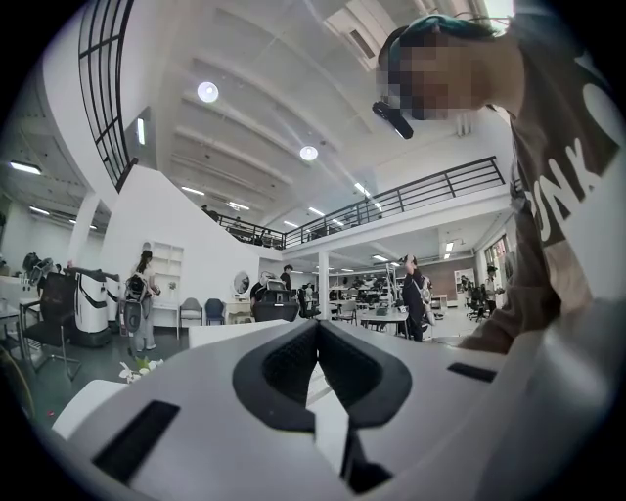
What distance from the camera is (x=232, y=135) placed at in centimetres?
400.4

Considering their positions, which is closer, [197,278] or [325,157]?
[197,278]

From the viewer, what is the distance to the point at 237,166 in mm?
5376

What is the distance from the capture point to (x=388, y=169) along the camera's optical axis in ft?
14.502

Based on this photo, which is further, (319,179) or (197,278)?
(319,179)

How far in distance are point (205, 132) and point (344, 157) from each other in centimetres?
509.5

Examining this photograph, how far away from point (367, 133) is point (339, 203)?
343.7 cm

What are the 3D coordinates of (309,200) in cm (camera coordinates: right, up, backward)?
(-24.9, 247.6, -711.8)

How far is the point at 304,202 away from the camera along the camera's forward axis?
7.010 m

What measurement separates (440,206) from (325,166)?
4.299 metres

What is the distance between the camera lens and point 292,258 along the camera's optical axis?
593.7 cm

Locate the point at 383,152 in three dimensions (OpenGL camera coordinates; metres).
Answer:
(2.388, 3.375, -4.280)

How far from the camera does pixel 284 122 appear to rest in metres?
3.713

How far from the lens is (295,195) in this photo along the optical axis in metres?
7.123

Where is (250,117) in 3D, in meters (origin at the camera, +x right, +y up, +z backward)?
(-1.960, 4.070, -3.437)

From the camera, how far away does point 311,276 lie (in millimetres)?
8166

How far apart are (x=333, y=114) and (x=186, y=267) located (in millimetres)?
5588

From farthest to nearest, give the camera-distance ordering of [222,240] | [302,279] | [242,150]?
[302,279] > [242,150] > [222,240]

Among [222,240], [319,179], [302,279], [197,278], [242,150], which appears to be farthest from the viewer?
[302,279]

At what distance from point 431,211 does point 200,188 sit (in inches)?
357.41

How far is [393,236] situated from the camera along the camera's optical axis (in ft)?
11.229

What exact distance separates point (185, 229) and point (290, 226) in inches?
253.20

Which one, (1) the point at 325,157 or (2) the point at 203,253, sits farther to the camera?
(1) the point at 325,157
